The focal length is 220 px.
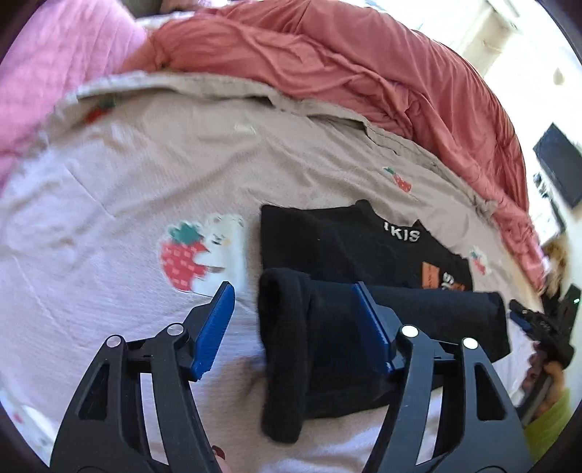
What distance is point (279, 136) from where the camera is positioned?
0.34 m

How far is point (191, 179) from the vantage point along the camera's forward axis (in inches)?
9.29

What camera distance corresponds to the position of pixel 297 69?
0.38 meters

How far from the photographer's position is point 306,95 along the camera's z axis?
414mm

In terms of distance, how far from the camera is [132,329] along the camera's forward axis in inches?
5.33

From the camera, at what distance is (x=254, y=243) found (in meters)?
0.23

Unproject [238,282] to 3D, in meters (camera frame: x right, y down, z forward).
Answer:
(-0.047, 0.046, 0.197)

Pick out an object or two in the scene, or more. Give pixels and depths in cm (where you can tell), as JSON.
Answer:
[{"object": "rumpled red duvet", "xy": [346, 62], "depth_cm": 40.6}, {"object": "dark screen", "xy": [560, 164]}, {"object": "pink quilted pillow", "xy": [47, 66]}, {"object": "small black shirt", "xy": [338, 251], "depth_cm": 21.5}, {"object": "pale bedsheet", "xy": [146, 175], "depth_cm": 21.4}]

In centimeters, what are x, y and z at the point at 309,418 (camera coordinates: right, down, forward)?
(1.6, 15.3, 13.7)

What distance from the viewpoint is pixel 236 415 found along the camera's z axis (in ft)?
0.41

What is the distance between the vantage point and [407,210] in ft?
1.22

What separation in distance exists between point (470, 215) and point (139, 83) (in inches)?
34.31

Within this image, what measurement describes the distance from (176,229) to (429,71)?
726mm

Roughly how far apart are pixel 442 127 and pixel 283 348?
0.71 metres

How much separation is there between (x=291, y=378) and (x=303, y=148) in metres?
0.32

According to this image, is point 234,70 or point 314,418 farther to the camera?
point 234,70

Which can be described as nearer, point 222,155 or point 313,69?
point 222,155

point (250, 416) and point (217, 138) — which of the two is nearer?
point (250, 416)
